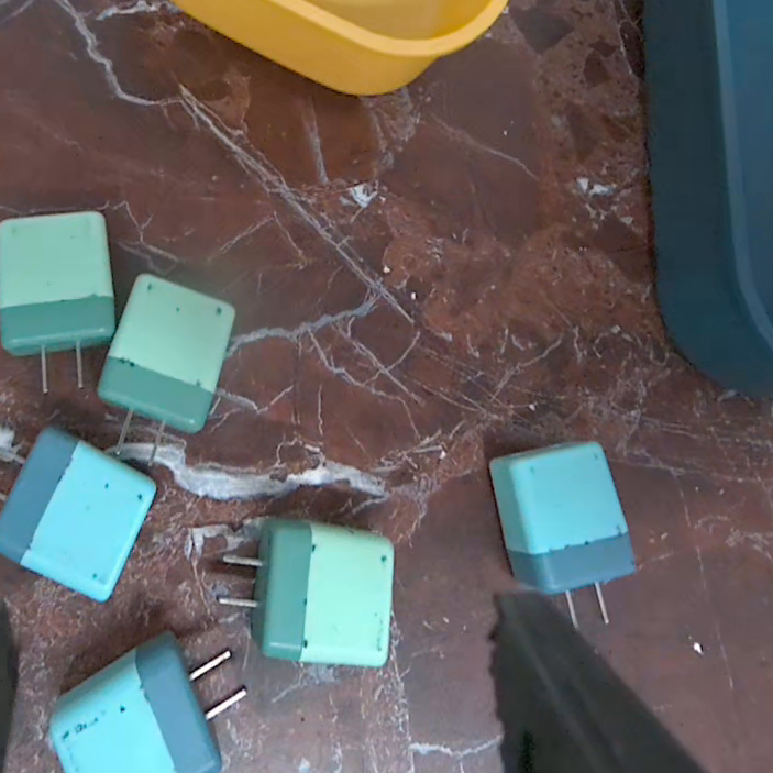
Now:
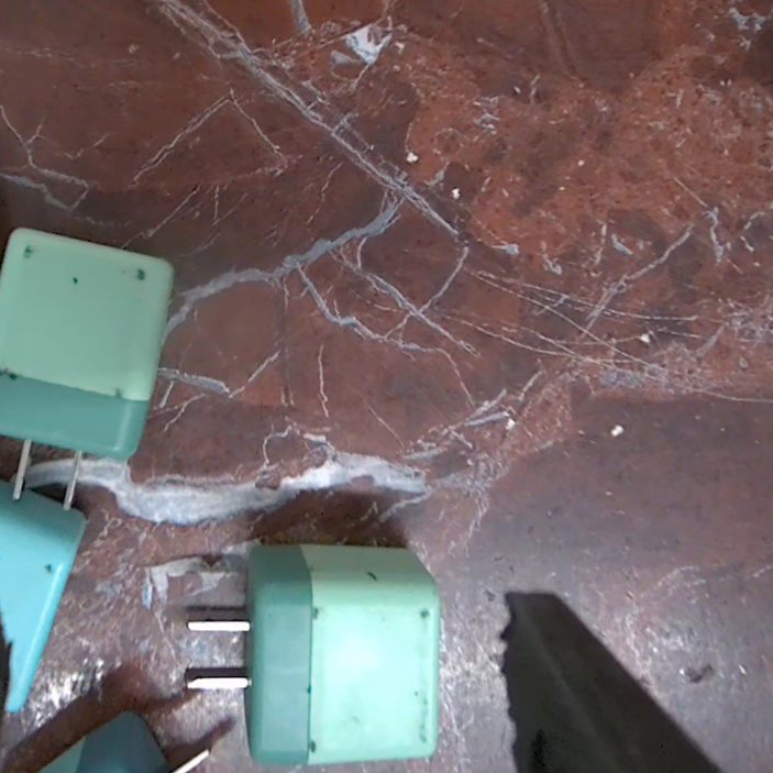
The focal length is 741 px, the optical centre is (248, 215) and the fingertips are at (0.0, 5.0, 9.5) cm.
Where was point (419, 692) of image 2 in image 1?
[378, 614]
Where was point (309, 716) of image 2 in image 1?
[304, 621]
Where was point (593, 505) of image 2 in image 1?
[495, 519]
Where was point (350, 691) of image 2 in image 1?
[331, 607]
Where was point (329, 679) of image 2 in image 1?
[318, 597]
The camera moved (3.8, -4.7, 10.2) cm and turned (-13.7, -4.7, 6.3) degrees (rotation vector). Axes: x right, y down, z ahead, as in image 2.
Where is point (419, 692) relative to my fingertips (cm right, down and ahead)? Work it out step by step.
Match in image 1: (378, 614)
Lens distortion: small
Corrected for the turn = (378, 614) rotated by (13.7, 4.7, -6.3) degrees = (458, 395)
Shift in y = 395 - 692 = -297 px
Pixels from centre = 395 - 215 = 180 px
Depth = (focal length * move down - pixels from centre * move ahead) / shift = (741 * (-4.7) - 180 * 10.2) / (-297) = (-3482.7 - 1836) / (-297) = -5318.7 / (-297) = 17.9 cm
Right of the camera: about 4.1 cm
Down from the camera: about 10.8 cm
Offset = (right, down, depth) - fingertips = (4.1, 10.8, 17.9) - (0.0, 5.0, 9.5) = (4.1, 5.8, 8.4) cm
If I closed now, would that point be between the fingertips? no
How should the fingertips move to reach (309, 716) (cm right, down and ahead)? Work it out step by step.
Match in image 1: (304, 621)
Lens distortion: small
Corrected for the turn = (304, 621) rotated by (13.7, 4.7, -6.3) degrees = (389, 406)
Shift in y = 406 - 716 = -310 px
Pixels from centre = 406 - 215 = 191 px
Depth = (focal length * move down - pixels from centre * move ahead) / shift = (741 * (-4.7) - 191 * 10.2) / (-310) = (-3482.7 - 1948.2) / (-310) = -5430.9 / (-310) = 17.5 cm
Right of the camera: about 1.4 cm
Down from the camera: about 11.1 cm
Offset = (right, down, depth) - fingertips = (1.4, 11.1, 17.5) - (0.0, 5.0, 9.5) = (1.4, 6.1, 8.0) cm
If I closed now, would that point be between the fingertips? no
